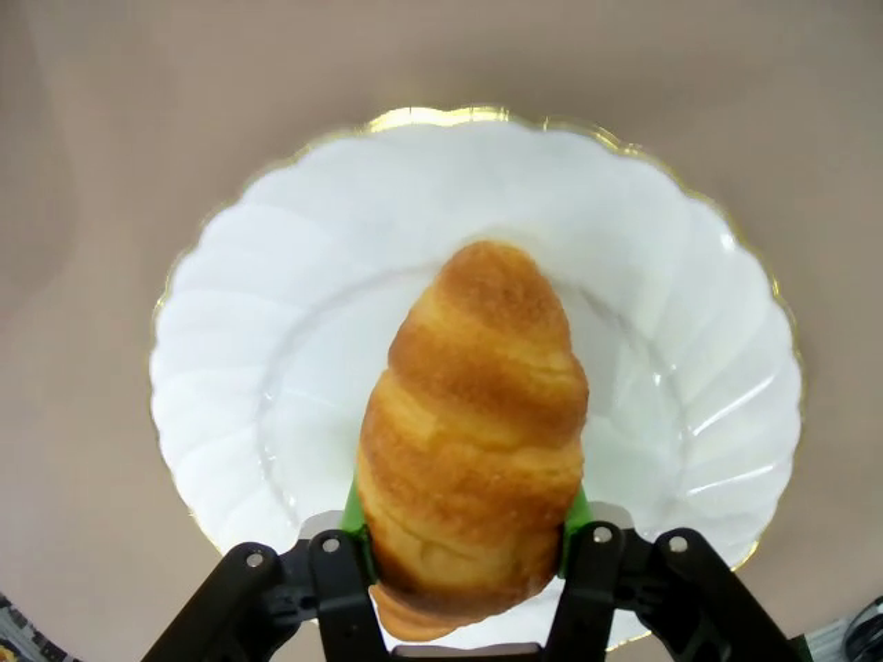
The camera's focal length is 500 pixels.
real distance the bread at (x=472, y=435) to the white plate at (x=249, y=316) (centimetres): 7.4
true width of the bread at (x=472, y=435) (centimetres): 5.7
distance from camera to the bread at (x=472, y=435) (centimetres): 11.2
